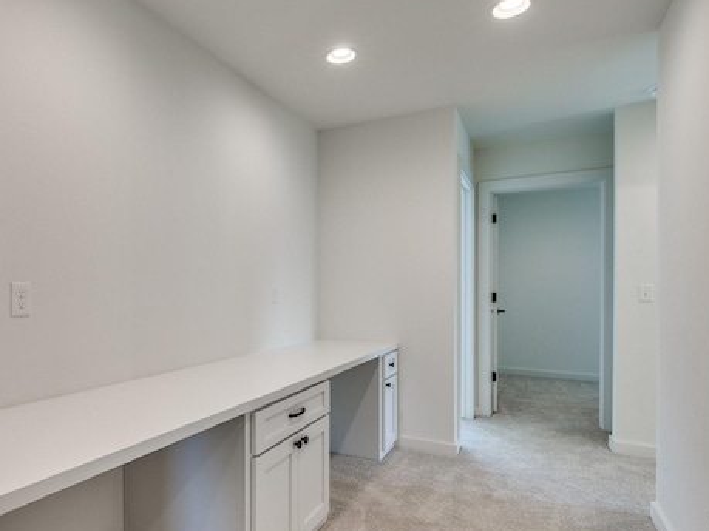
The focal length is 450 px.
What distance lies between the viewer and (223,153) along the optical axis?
2.43 metres

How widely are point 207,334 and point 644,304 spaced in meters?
2.96

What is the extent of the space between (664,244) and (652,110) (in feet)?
5.35

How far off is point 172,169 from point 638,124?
3.10 meters

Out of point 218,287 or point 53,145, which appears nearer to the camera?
point 53,145

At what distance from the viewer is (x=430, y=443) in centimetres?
312

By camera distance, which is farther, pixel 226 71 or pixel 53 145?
pixel 226 71

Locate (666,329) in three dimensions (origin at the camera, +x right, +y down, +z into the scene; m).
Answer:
(1.34, 0.29, 2.09)

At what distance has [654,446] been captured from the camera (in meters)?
3.15

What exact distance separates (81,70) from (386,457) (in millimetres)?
2745

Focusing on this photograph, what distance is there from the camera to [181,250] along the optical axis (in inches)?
81.8

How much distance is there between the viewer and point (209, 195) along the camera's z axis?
7.52ft

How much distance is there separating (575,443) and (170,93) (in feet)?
11.6

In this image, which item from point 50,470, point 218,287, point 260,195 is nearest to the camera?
point 50,470

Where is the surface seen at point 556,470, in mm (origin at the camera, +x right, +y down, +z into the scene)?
(1275, 1316, 2894)

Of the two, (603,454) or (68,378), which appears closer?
(68,378)

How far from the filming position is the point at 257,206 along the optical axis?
2722 millimetres

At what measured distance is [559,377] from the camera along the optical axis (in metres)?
5.98

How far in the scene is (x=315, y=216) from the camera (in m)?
3.49

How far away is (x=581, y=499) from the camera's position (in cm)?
249

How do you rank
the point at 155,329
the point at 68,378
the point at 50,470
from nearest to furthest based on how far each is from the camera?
1. the point at 50,470
2. the point at 68,378
3. the point at 155,329

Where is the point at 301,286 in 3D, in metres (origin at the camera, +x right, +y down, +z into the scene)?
(-0.40, 0.16, 3.23)

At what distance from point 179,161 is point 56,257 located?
796 millimetres
